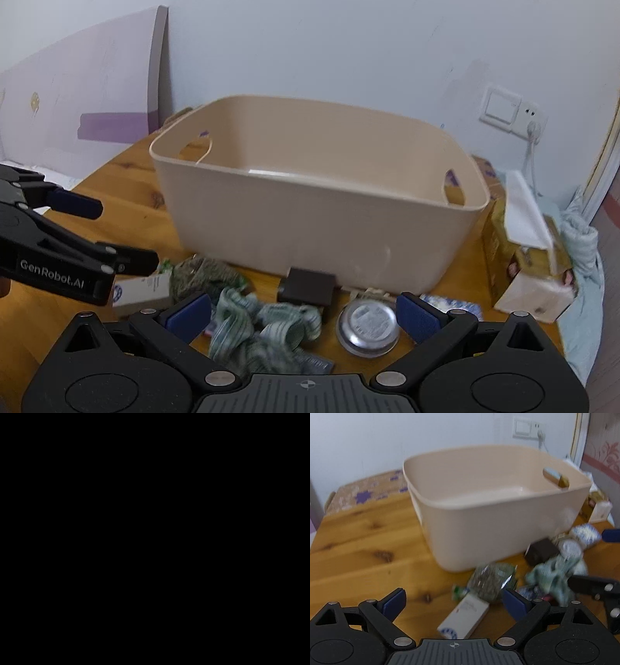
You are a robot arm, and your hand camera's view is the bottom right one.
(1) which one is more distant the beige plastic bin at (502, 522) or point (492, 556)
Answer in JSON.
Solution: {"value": "point (492, 556)"}
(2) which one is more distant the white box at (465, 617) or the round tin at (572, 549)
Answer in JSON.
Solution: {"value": "round tin"}
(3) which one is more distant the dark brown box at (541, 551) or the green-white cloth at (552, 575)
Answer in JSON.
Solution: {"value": "dark brown box"}
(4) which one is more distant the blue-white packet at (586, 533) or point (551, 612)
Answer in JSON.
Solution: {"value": "blue-white packet at (586, 533)"}
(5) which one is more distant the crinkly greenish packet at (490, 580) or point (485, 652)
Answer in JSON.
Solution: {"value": "crinkly greenish packet at (490, 580)"}
